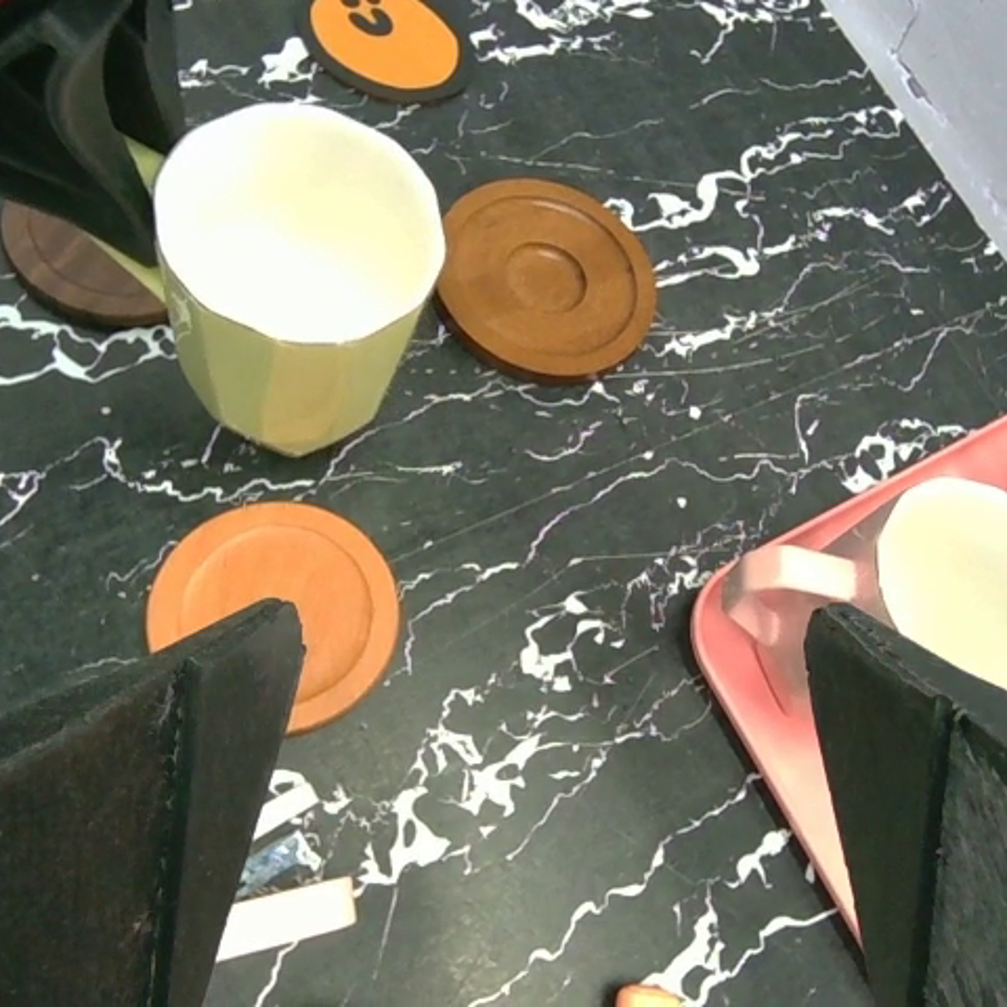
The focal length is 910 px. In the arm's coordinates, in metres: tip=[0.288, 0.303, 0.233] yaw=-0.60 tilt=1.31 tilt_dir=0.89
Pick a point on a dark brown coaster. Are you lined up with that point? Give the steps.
Dark brown coaster: at (72, 277)
Going straight down, the gripper lands at: (400, 794)
Error right in the image ~ -0.146 m
Error up in the image ~ 0.192 m
Image right, in the arm's axes = (cos(yaw), sin(yaw)) = (cos(-0.60), sin(-0.60)) = (0.825, -0.565)
Image up, in the arm's axes = (-sin(yaw), cos(yaw)) = (0.565, 0.825)
Move = error right * image right + error up * image up = -0.146 * (0.825, -0.565) + 0.192 * (0.565, 0.825) = (-0.012, 0.241) m
New position = tip + move = (0.288, 0.303) + (-0.012, 0.241) = (0.276, 0.544) m
Distance to move = sqrt((-0.012)**2 + 0.241**2) = 0.241 m
Lined up (within 0.02 m)? 0.241 >= 0.02, so no
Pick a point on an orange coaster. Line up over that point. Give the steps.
Orange coaster: at (275, 550)
Going straight down, the gripper lands at: (400, 794)
Error right in the image ~ -0.055 m
Error up in the image ~ 0.087 m
Image right, in the arm's axes = (cos(yaw), sin(yaw)) = (cos(-0.60), sin(-0.60)) = (0.825, -0.565)
Image up, in the arm's axes = (-sin(yaw), cos(yaw)) = (0.565, 0.825)
Move = error right * image right + error up * image up = -0.055 * (0.825, -0.565) + 0.087 * (0.565, 0.825) = (0.004, 0.103) m
New position = tip + move = (0.288, 0.303) + (0.004, 0.103) = (0.292, 0.406) m
Distance to move = sqrt(0.004**2 + 0.103**2) = 0.103 m
Lined up before moving (within 0.02 m)? 0.103 >= 0.02, so no
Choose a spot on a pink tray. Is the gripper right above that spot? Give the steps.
Pink tray: at (997, 456)
Going straight down, the gripper lands at: (400, 794)
Error right in the image ~ 0.299 m
Error up in the image ~ 0.178 m
Image right, in the arm's axes = (cos(yaw), sin(yaw)) = (cos(-0.60), sin(-0.60)) = (0.825, -0.565)
Image up, in the arm's axes = (-sin(yaw), cos(yaw)) = (0.565, 0.825)
Move = error right * image right + error up * image up = 0.299 * (0.825, -0.565) + 0.178 * (0.565, 0.825) = (0.347, -0.022) m
New position = tip + move = (0.288, 0.303) + (0.347, -0.022) = (0.635, 0.281) m
Distance to move = sqrt(0.347**2 + (-0.022)**2) = 0.348 m
Lined up (within 0.02 m)? 0.348 >= 0.02, so no
